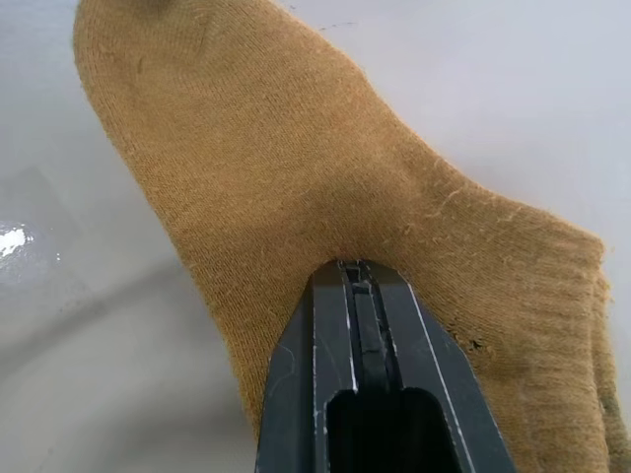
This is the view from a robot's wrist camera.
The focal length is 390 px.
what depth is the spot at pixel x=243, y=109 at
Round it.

0.11 m

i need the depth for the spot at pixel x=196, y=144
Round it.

0.11 m

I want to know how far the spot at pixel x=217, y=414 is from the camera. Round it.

0.09 m

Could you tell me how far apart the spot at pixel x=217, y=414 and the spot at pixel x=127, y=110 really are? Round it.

0.08 m

